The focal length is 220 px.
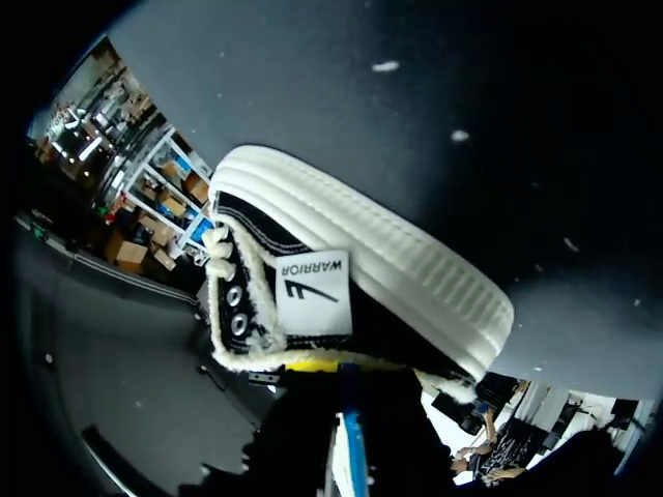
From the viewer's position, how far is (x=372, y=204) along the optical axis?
0.09m

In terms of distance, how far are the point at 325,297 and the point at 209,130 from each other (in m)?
0.20

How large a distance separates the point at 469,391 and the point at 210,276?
0.16 m

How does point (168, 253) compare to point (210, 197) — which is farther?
point (168, 253)

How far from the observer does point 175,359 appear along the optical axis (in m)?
2.67

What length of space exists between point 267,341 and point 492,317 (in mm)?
99

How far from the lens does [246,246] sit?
0.374 feet

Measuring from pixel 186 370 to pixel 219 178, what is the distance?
4.22m

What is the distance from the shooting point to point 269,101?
69 mm

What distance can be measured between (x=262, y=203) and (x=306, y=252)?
0.129 ft

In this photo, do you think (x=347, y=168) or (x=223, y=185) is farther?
(x=223, y=185)

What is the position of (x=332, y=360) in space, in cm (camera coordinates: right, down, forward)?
(-0.5, 4.0, 8.3)

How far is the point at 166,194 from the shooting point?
180.3cm

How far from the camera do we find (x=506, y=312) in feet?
0.24

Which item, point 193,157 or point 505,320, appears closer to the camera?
point 505,320

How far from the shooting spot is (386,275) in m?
0.08

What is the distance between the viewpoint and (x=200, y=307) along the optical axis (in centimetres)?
373.6

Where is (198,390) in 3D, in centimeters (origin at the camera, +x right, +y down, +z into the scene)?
(-247.3, 213.8, 257.5)

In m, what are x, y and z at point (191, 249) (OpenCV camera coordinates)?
(-2.330, -0.229, 2.689)

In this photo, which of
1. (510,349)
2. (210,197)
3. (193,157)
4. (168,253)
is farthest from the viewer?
(168,253)

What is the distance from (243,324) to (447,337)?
95mm

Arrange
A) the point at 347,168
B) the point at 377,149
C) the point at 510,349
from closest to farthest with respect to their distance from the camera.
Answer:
the point at 377,149, the point at 347,168, the point at 510,349

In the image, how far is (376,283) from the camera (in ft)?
0.28
